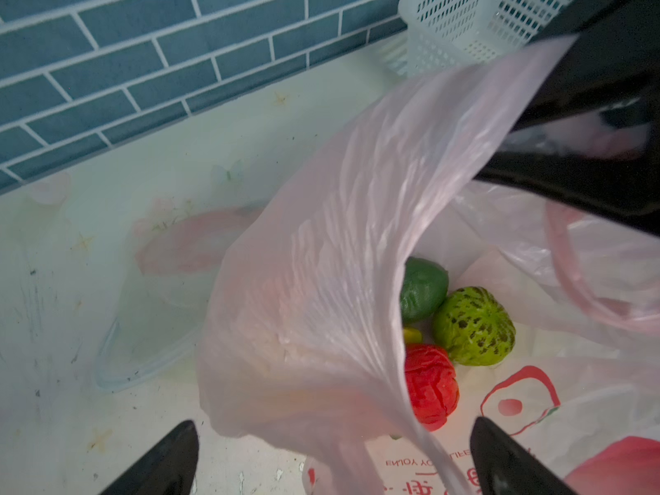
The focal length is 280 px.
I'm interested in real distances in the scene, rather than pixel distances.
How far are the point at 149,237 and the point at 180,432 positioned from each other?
33.5 cm

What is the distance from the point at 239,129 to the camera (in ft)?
1.378

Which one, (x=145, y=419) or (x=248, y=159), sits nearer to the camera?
(x=145, y=419)

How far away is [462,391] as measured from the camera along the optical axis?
288 millimetres

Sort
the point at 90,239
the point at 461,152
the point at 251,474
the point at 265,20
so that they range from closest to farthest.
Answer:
the point at 461,152
the point at 251,474
the point at 90,239
the point at 265,20

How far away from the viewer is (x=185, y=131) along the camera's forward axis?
41.6cm

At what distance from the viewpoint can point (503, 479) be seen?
0.072m

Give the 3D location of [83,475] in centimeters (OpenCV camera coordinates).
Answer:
(-24.0, 20.8, 26.2)

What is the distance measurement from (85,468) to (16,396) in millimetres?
106

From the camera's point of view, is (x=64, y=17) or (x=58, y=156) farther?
(x=58, y=156)

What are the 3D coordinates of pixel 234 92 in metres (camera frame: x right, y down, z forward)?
(-0.152, -0.229, 0.454)

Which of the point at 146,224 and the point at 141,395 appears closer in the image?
the point at 141,395

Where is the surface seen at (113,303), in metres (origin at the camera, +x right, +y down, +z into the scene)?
(-0.251, 0.061, 0.323)

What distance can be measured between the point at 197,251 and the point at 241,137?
0.560 feet

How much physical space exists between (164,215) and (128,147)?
12.1 cm

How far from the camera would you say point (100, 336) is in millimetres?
309

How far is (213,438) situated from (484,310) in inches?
11.54

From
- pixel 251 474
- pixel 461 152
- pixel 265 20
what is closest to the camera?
pixel 461 152

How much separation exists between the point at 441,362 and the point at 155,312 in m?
0.313

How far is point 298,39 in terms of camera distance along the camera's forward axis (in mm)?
454

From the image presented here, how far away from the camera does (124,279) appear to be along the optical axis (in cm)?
33.3

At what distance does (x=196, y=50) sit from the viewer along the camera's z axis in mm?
383

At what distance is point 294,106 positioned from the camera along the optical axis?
44.1 cm
